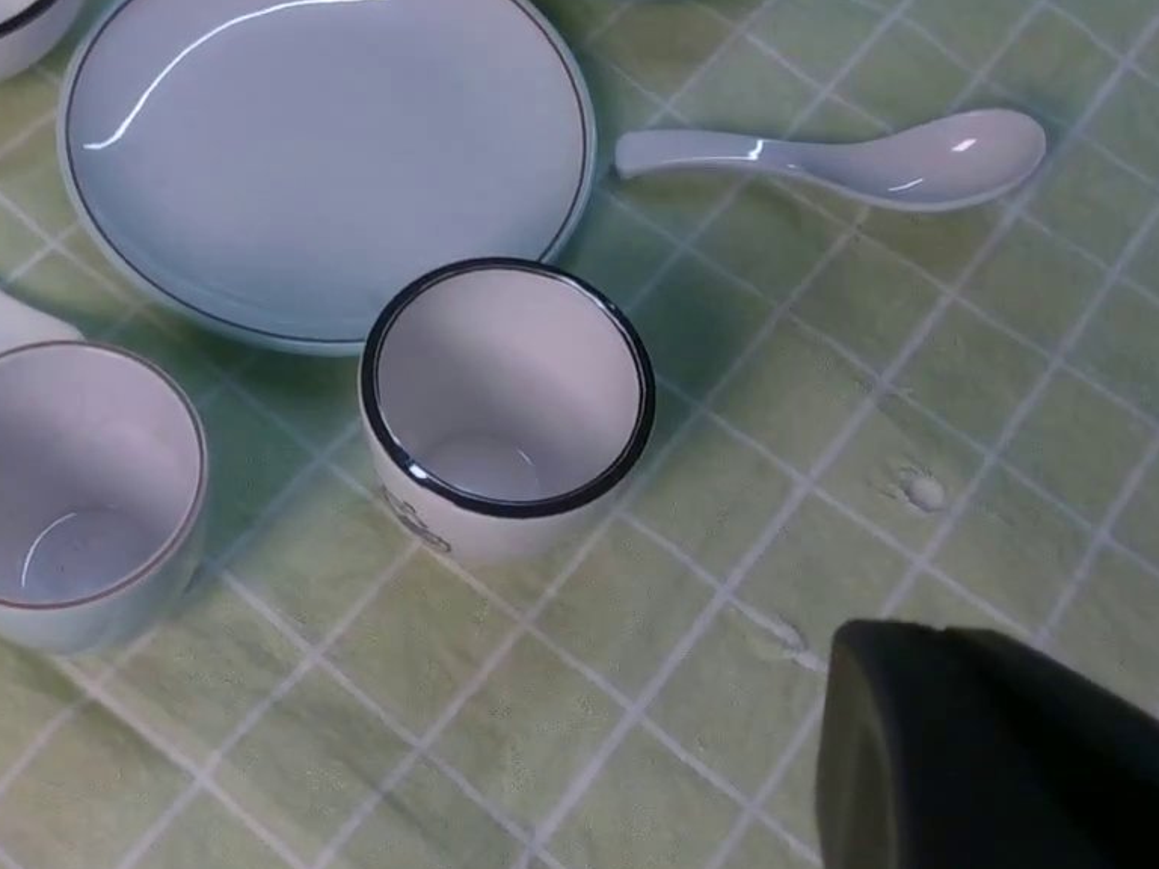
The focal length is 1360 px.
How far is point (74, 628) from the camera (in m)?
0.337
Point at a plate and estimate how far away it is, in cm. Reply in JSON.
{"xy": [331, 121], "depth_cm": 48.0}
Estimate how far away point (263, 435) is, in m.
0.424
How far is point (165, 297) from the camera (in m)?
0.423
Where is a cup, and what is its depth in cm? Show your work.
Location: (506, 358)
Endpoints: (479, 258), (541, 551)
Size in pixels = √((541 − 479)² + (551 − 258)²) = 299 px
True size ≈ 8.1 cm
Distance from the camera = focal length × true size / size in pixels = 1360 × 8.1 / 299 = 36.8 cm
